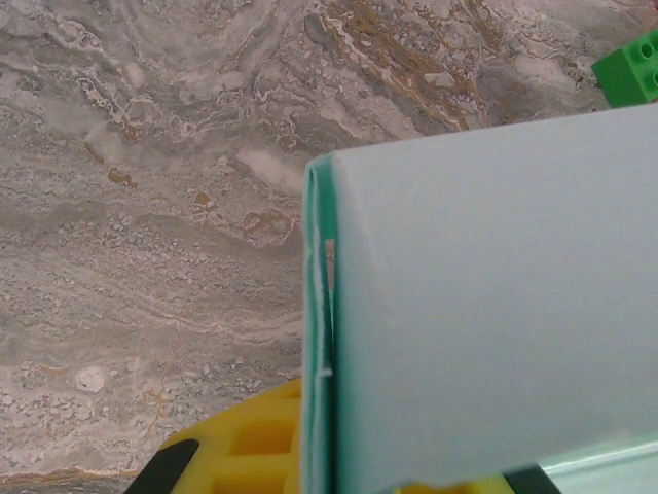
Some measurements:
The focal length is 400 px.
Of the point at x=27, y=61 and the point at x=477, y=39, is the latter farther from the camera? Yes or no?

Yes

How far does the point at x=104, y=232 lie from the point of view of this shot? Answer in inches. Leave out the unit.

6.5

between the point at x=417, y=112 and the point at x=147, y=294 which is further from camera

point at x=417, y=112

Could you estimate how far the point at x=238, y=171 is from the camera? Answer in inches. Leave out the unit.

7.0

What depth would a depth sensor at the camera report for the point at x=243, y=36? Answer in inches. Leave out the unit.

7.2

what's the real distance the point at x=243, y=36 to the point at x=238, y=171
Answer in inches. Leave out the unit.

2.5

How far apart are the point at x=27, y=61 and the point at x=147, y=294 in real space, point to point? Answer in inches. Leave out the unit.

4.2

